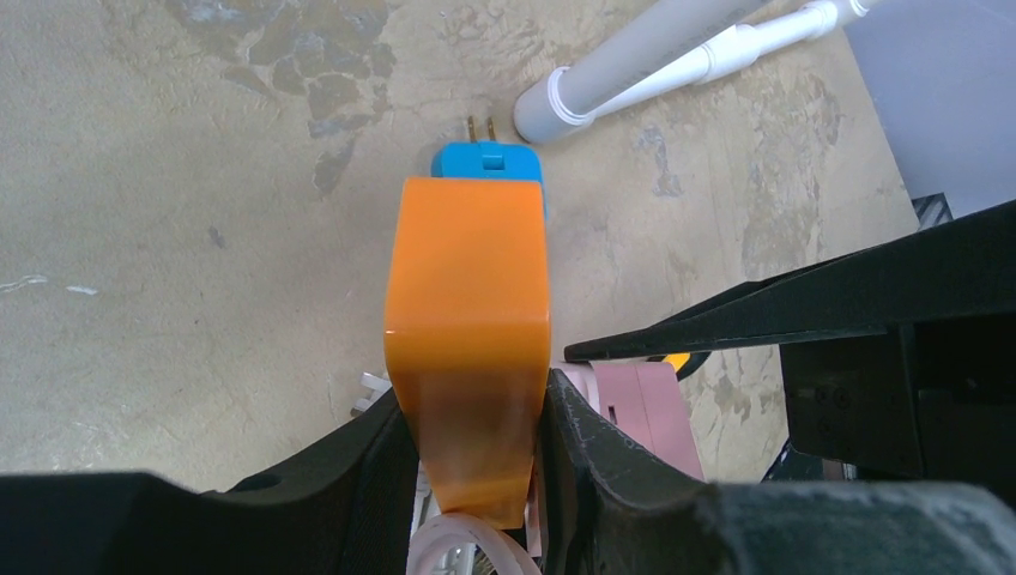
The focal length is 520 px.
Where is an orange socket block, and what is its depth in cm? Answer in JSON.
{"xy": [467, 306], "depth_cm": 9.4}
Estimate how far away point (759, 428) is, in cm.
42.1
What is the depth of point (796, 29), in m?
0.450
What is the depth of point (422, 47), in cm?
29.3
